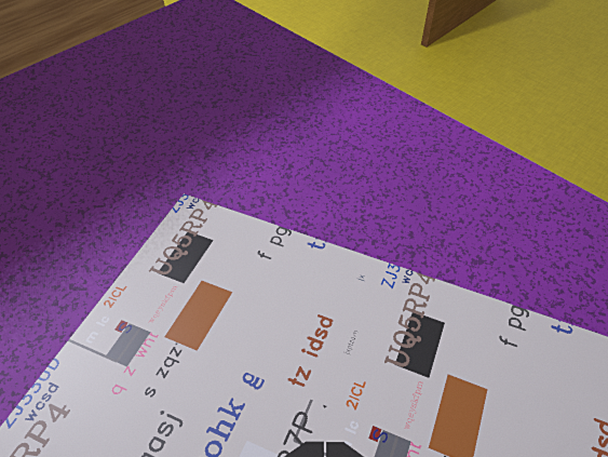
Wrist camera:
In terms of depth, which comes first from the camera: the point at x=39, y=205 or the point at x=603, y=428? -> the point at x=603, y=428
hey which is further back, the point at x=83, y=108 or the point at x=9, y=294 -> the point at x=83, y=108
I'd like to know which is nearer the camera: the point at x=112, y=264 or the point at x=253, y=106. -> the point at x=112, y=264
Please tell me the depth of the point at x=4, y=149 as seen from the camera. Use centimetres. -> 35.5 cm
